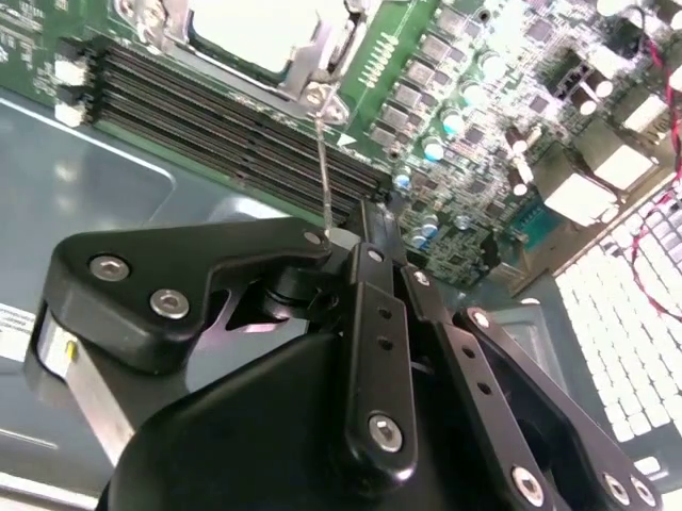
Is point (453, 300) nearer than 400 millimetres to the camera or not? -> yep
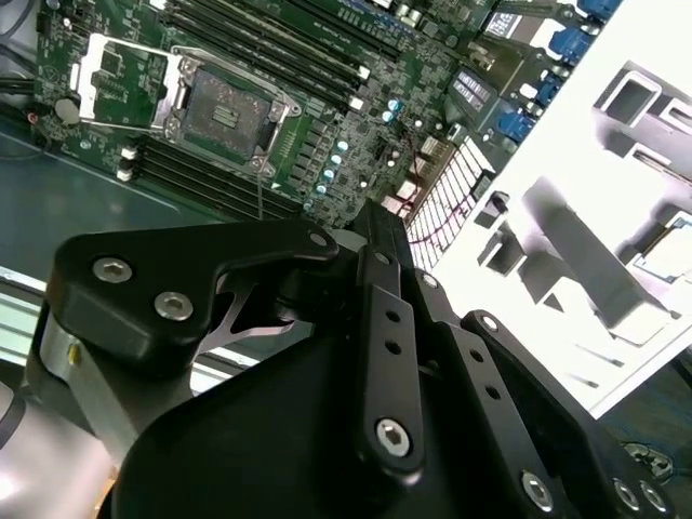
Is point (570, 416) nearer than 200 millimetres to the camera or not? -> yep
